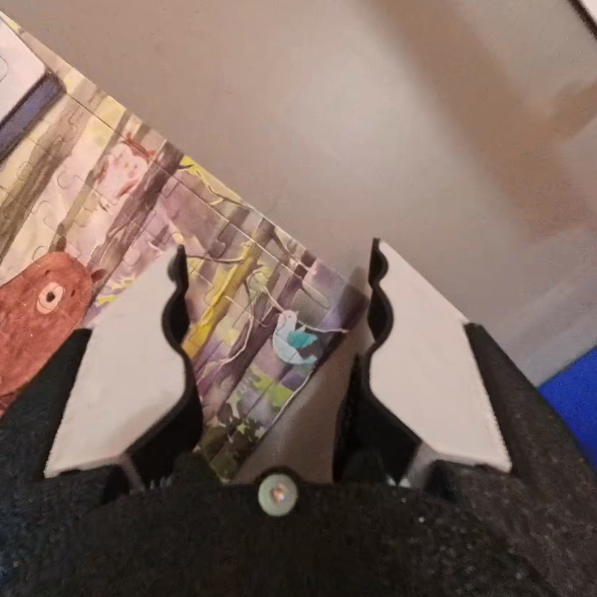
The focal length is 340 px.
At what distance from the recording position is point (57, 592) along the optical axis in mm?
43

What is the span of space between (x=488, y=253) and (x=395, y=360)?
0.12 metres

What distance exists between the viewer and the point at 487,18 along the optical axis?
0.16 metres

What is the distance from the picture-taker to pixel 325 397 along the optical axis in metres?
0.18

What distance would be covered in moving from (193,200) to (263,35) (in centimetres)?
9.2

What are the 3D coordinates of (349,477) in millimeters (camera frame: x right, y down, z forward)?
(8, 30, 60)

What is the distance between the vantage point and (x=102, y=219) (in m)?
0.18

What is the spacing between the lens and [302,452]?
0.18 metres

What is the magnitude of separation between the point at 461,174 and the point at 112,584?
19.1 centimetres

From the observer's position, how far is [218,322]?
0.18m

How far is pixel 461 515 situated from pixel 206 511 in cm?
3.7

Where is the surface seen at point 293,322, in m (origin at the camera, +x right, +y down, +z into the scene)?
(-0.003, 0.012, 0.179)

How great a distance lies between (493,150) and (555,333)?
0.10 metres

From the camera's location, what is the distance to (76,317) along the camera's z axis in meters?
0.18

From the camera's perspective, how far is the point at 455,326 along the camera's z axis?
0.09 meters

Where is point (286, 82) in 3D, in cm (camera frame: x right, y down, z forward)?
(-0.7, -11.1, 16.8)

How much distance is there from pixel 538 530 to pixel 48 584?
2.69 inches

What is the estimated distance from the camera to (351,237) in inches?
6.86
